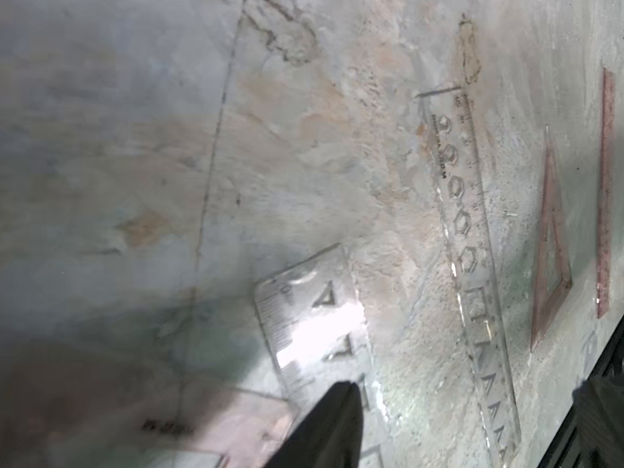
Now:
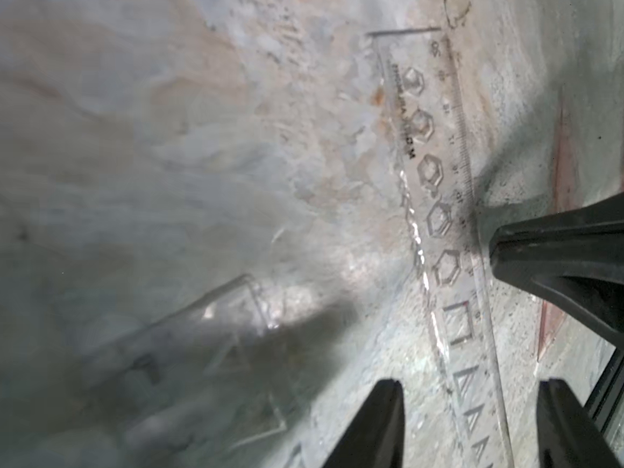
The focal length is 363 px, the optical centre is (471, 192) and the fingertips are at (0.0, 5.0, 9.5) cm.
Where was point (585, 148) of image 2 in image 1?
[566, 176]
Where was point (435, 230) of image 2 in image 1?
[459, 230]
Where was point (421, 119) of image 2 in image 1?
[450, 151]
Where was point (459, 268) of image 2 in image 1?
[475, 261]
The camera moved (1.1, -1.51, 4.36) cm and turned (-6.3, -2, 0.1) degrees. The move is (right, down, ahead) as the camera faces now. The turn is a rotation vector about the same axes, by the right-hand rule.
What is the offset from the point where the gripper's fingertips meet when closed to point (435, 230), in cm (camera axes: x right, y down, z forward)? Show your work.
In image 1: (459, 230)
Lens distortion: small
Corrected for the turn = (459, 230) rotated by (6.3, 2, -0.1) degrees = (472, 190)
Parallax in y = 190 − 230 = -40 px
Pixels from centre = 190 − 192 = -2 px
Depth = (focal length × move down − pixels from centre × move ahead) / parallax = (363 × (-1.51) − (-2) × 4.36) / (-40) = (-548.13 − (-8.72)) / (-40) = -539.41 / (-40) = 13.5 cm
Right of the camera = (x − centre x) × depth / focal length = (435 − 471) × 13.5 / 363 = -1.3 cm
Down from the camera = (y − centre y) × depth / focal length = (230 − 192) × 13.5 / 363 = 1.4 cm
From the fingertips = (right, down, depth) − fingertips = (-1.3, 1.4, 13.5) − (0.0, 5.0, 9.5) = (-1.3, -3.6, 4.0) cm
Would closing now pinch that exact spot? no
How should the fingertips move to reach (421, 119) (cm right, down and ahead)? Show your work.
In image 1: (450, 151)
Lens distortion: small
Corrected for the turn = (450, 151) rotated by (6.3, 2, -0.1) degrees = (462, 110)
Parallax in x = 462 − 421 = 41 px
Pixels from centre = 462 − 471 = -9 px
Depth = (focal length × move right − pixels from centre × move ahead) / parallax = (363 × 1.1 − (-9) × 4.36) / 41 = (399.3 − (-39.24)) / 41 = 438.54 / 41 = 10.7 cm
Right of the camera ≈ -1.5 cm
Down from the camera ≈ -2.0 cm
From the fingertips = (right, down, depth) − fingertips = (-1.5, -2.0, 10.7) − (0.0, 5.0, 9.5) = (-1.5, -7.0, 1.2) cm
Would closing now pinch that exact spot? no
